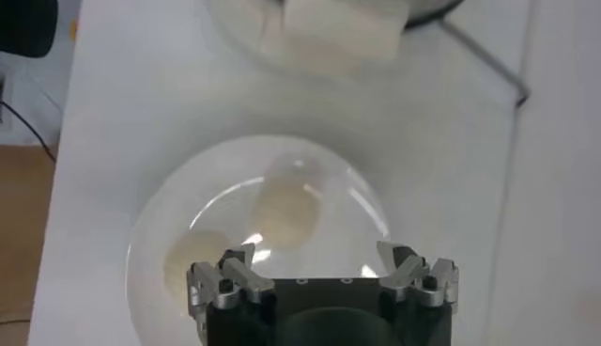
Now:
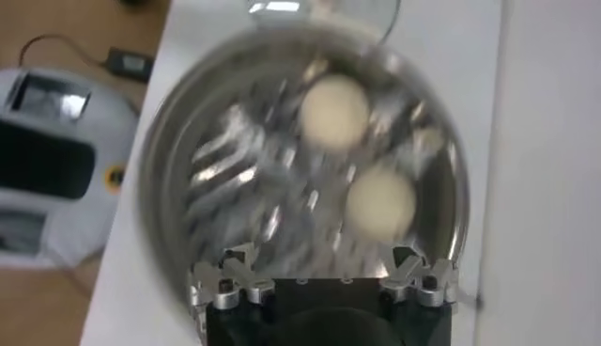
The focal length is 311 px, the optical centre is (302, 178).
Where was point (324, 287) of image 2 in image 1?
on the gripper
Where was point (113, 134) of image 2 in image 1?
out of view
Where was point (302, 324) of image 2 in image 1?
on the gripper
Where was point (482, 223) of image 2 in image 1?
[529, 25]
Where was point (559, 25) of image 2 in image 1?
out of view
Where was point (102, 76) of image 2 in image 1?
out of view
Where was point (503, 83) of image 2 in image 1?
out of view
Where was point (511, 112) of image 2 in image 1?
out of view
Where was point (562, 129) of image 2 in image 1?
out of view
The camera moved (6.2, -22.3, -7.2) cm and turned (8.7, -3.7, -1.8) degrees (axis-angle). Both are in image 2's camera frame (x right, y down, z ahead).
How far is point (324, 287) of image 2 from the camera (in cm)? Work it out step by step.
In image 1: it moves with the camera, so can't triangulate
Depth ≈ 16.0 cm
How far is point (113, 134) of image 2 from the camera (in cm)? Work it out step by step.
In image 1: out of view, so can't triangulate
Depth ≈ 89.7 cm
